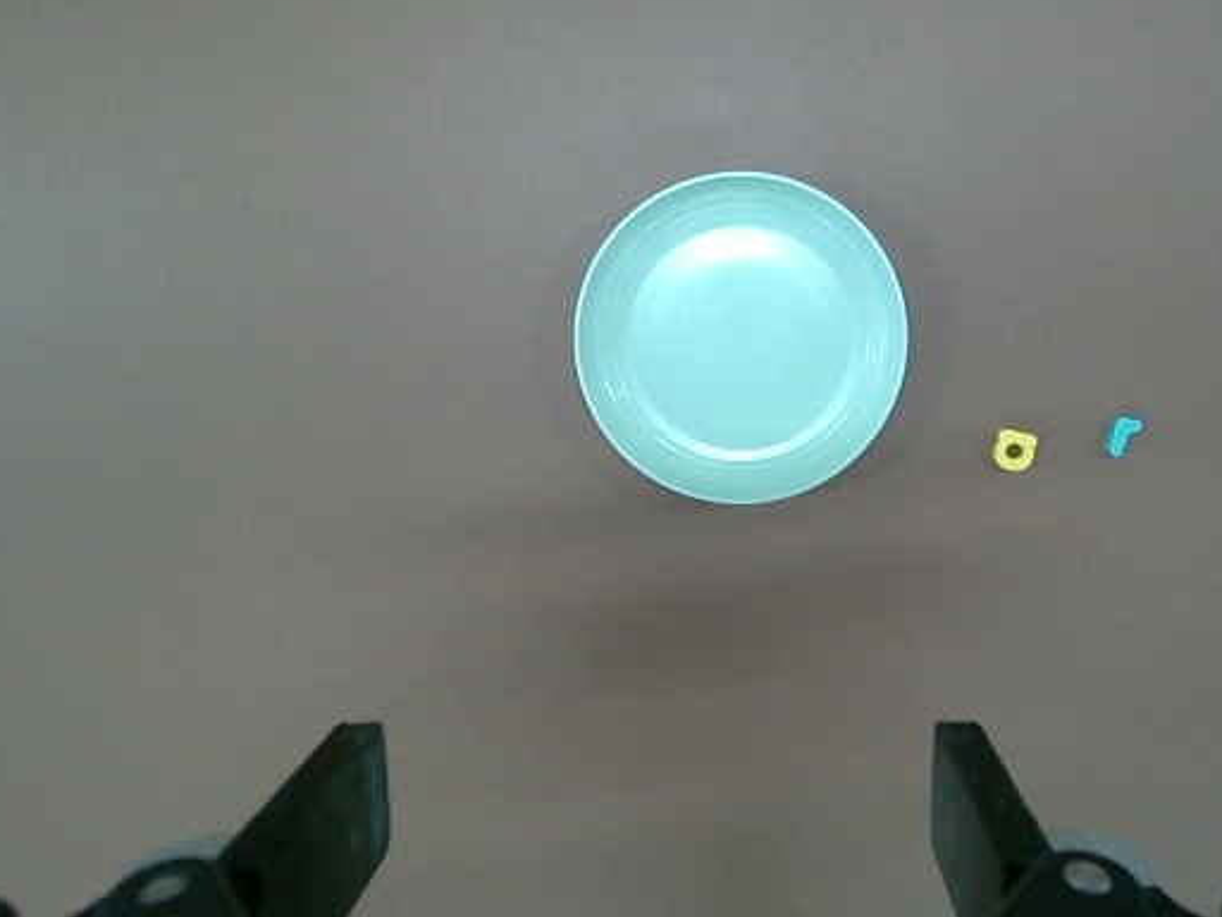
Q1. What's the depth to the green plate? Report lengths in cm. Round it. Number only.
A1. 56

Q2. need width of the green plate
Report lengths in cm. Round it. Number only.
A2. 19

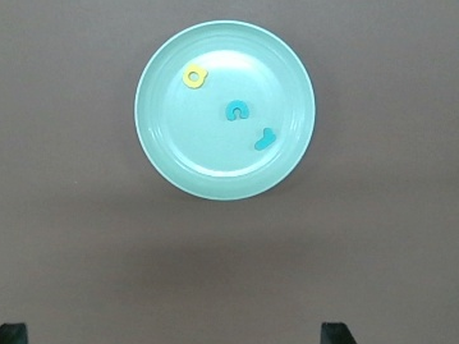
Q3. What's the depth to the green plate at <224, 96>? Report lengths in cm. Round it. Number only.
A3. 56

